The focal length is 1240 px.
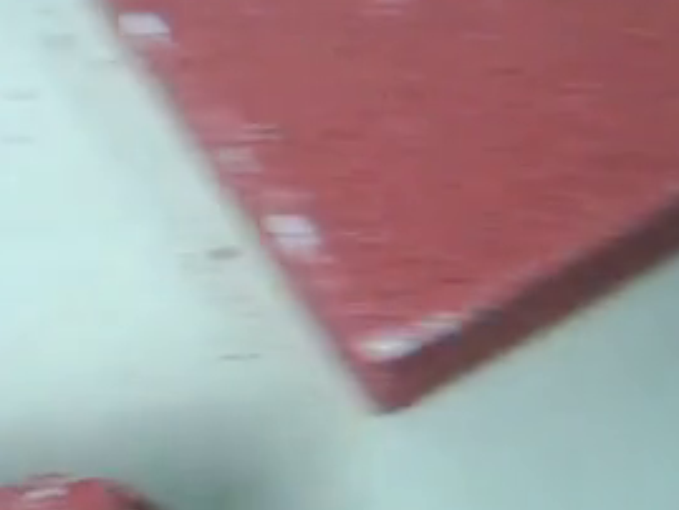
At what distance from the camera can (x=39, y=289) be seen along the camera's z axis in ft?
0.88

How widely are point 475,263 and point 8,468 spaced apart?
0.351ft

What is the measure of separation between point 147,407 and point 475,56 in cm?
9.7

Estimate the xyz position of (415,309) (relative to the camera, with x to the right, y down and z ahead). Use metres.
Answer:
(0.013, 0.009, 0.219)

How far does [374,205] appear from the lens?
0.23m

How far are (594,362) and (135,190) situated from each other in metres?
0.10

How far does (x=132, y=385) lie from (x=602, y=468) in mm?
97

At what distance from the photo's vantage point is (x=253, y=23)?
0.25m

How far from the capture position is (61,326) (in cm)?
26.4

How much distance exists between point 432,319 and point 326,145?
0.138 feet

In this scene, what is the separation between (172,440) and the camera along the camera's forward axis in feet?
0.84

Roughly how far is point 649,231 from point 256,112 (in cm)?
7.5

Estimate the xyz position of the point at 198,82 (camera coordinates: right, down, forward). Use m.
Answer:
(-0.028, -0.034, 0.242)

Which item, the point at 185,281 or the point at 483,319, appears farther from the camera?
the point at 185,281

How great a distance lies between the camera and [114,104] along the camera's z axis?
11.08 inches

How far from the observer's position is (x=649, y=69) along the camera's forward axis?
0.806ft

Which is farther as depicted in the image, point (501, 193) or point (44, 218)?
point (44, 218)

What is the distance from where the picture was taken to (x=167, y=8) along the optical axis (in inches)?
9.79

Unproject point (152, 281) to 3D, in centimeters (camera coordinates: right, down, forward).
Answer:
(-4.0, 0.6, 26.8)

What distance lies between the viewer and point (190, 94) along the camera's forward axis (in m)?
0.24
